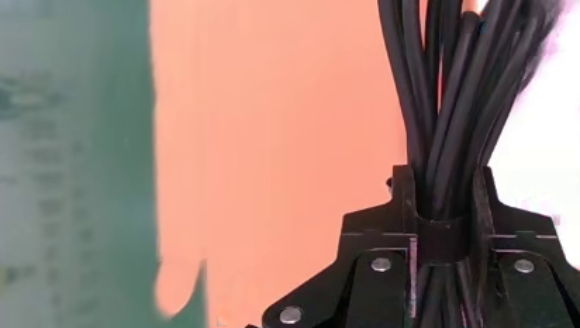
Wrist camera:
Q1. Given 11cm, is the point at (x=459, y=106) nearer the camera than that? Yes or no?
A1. no

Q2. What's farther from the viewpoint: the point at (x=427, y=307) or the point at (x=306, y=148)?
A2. The point at (x=306, y=148) lies farther out.

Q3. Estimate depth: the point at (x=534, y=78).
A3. Around 26.3cm.

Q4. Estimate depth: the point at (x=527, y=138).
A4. About 26.8cm from the camera.

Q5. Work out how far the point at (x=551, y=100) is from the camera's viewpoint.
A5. Roughly 25.7cm from the viewpoint.

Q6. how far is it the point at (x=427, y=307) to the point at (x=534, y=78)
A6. roughly 15.6cm

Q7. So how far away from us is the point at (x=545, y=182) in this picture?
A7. The camera is 26.3cm from the point at (x=545, y=182).

